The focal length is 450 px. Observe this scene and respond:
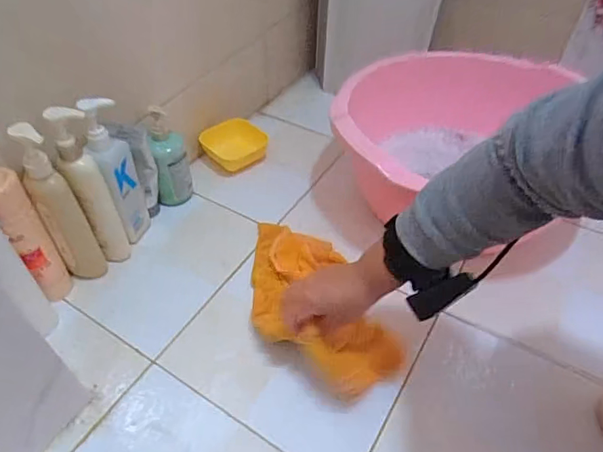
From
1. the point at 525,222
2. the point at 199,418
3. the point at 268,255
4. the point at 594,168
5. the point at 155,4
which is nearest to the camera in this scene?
the point at 594,168

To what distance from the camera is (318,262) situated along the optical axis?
2.245 ft

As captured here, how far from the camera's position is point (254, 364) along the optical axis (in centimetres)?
60.7

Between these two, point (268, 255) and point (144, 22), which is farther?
point (144, 22)

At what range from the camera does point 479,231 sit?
0.431 meters

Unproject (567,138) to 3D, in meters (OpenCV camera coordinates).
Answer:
(0.179, -0.059, 0.326)

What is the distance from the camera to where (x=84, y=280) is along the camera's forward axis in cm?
69.4

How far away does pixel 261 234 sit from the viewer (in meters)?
0.756

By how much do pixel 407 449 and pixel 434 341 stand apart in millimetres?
149

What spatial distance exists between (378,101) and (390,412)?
611mm

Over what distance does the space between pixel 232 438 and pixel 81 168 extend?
15.97 inches

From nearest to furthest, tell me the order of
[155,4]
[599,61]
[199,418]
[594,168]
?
[594,168] → [199,418] → [155,4] → [599,61]

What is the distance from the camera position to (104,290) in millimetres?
683

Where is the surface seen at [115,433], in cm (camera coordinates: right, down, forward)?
(-22.4, 25.1, 52.6)

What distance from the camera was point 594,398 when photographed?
0.600 meters

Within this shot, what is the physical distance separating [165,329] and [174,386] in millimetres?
94

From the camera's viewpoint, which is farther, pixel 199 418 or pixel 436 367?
pixel 436 367

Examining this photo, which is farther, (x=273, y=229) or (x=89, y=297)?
(x=273, y=229)

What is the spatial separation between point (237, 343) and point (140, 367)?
134 millimetres

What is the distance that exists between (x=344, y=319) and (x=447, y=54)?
62.2 centimetres

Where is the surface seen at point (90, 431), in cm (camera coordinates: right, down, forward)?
(-26.3, 25.7, 54.1)

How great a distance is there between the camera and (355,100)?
0.914 meters

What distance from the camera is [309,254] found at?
27.14 inches
